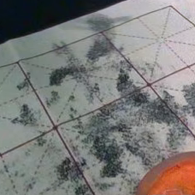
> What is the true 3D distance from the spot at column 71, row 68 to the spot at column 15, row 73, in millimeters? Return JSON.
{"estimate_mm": 55}
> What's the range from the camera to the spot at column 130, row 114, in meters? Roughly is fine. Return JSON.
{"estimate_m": 0.31}
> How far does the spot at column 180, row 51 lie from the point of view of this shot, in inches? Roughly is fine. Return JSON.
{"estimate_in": 14}
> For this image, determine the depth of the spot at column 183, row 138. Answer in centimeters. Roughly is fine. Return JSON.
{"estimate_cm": 28}
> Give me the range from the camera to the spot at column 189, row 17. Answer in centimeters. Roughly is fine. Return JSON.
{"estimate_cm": 39}
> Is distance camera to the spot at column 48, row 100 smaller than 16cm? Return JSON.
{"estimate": false}
